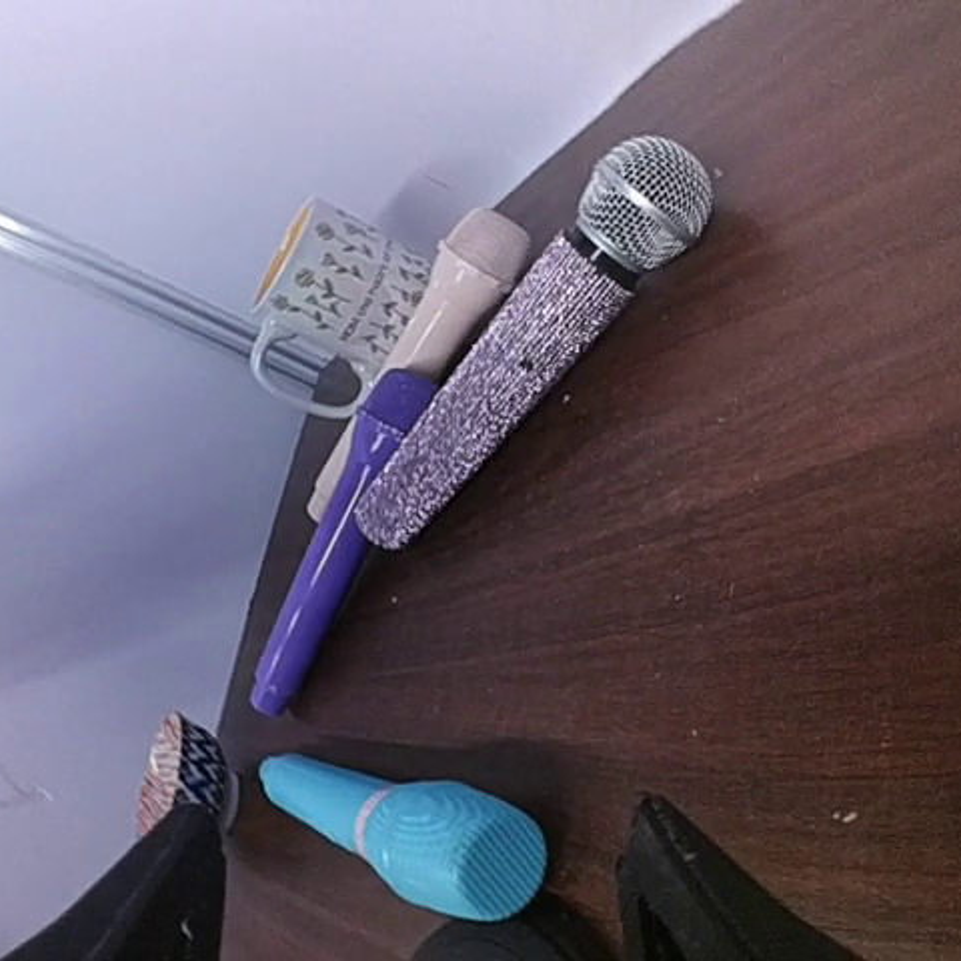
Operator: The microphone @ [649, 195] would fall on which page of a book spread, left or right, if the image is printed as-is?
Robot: right
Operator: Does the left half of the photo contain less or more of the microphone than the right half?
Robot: less
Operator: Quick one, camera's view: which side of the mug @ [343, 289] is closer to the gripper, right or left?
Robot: right
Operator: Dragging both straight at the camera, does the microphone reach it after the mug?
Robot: no
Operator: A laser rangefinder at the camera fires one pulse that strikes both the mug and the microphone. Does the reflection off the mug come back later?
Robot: yes
